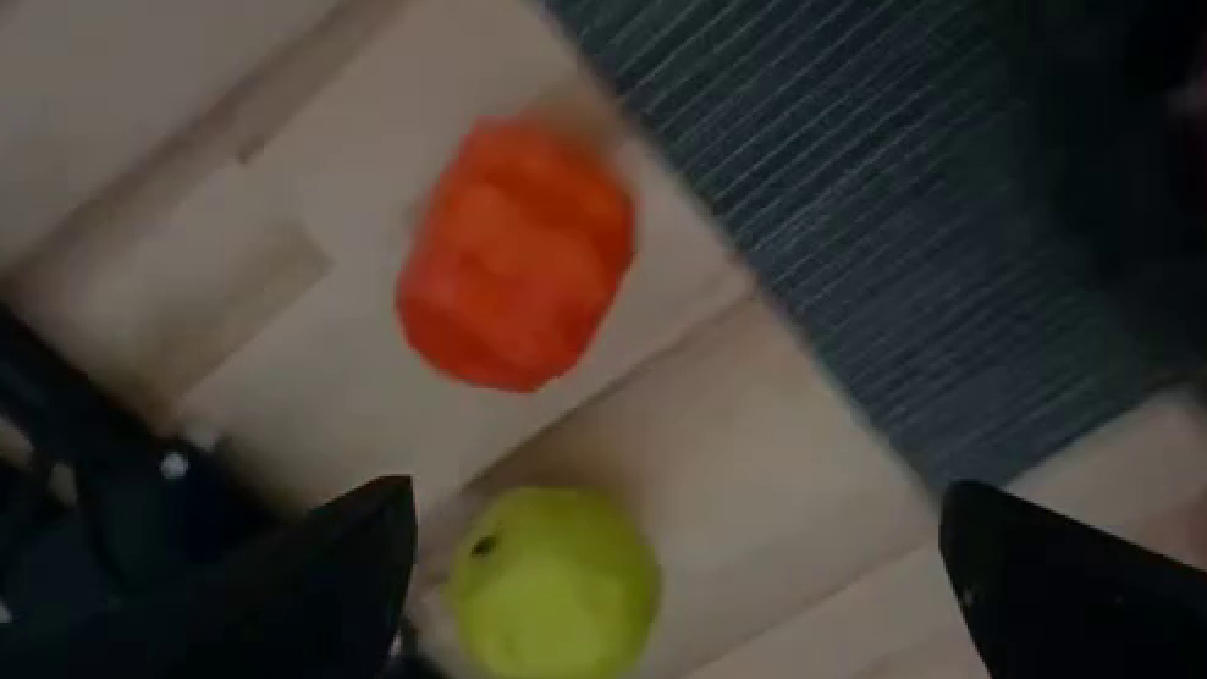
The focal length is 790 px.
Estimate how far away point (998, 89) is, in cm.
24.2
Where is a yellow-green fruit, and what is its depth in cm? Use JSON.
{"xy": [555, 584], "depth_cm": 25.5}
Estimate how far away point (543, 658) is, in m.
0.258
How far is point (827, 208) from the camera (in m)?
0.259
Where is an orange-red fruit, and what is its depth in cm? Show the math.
Location: (521, 260)
Edges: (425, 208), (611, 301)
Size in pixels = √((611 - 425)² + (301 - 208)²) = 208 px
Actual size ≈ 5.3 cm
Depth = focal length · actual size / size in pixels = 790 · 5.3 / 208 = 20.1 cm
